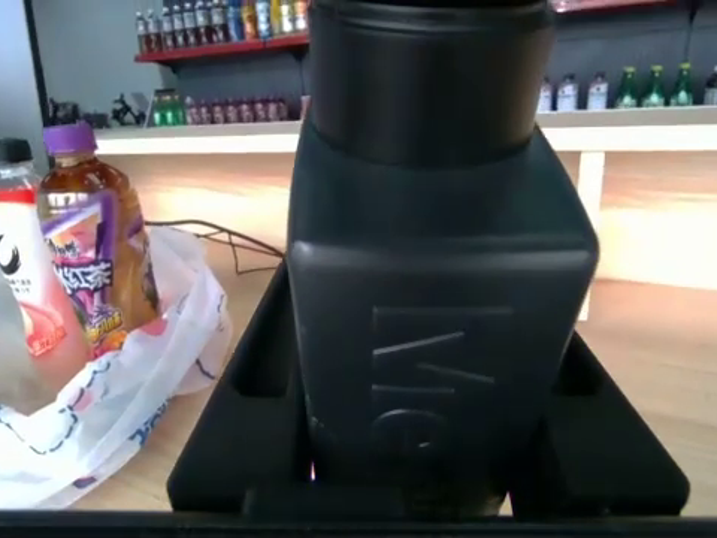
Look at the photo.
* **depth to pixel <643, 193> (centimeters):** 45.9
* **distance camera to pixel <625, 196> (centimeters):** 46.7
* **pixel <174, 166> observed depth (centimeters):** 73.3
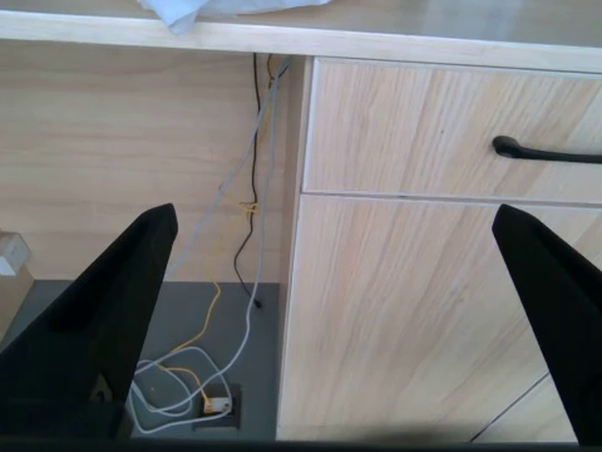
* **depth to pixel <309, 306> (centimeters):** 53.3
* **distance camera to pixel <344, 409> (centimeters):** 78.2
* **pixel <492, 23> observed depth (centimeters):** 30.2
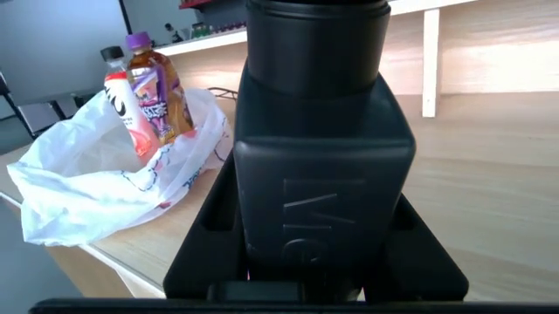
* **depth to pixel <91, 249> (centimeters):** 34.8
* **distance camera to pixel <475, 85> (centimeters):** 46.1
* **pixel <350, 85> observed depth (centimeters):** 6.2
